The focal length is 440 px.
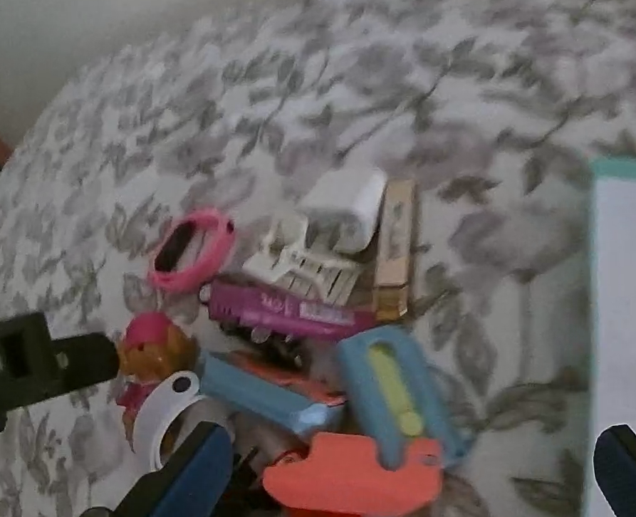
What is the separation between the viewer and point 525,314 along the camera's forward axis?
7.35 inches

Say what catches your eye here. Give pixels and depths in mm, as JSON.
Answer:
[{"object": "magenta toy vehicle", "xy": [288, 309], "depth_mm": 200}, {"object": "blue case", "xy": [395, 387], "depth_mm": 177}]

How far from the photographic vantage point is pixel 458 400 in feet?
0.589

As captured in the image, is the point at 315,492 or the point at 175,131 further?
the point at 175,131

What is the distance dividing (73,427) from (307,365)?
19.1cm

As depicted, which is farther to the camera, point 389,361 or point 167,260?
point 167,260

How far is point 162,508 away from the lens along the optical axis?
7.2 centimetres

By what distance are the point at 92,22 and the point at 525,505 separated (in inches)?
36.03

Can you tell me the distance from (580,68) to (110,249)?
15.30 inches

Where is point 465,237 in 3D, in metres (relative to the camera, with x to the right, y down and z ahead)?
(0.077, -0.012, 0.220)

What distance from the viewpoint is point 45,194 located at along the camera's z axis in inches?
18.63

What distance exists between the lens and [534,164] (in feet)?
0.743

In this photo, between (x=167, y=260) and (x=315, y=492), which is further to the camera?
(x=167, y=260)

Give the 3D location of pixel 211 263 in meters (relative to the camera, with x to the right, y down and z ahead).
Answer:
(-0.067, 0.003, 0.271)

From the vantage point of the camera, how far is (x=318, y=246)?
0.218 m

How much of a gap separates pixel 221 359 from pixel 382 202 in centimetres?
11.5

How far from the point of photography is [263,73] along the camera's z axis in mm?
390

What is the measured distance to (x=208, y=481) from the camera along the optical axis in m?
0.091
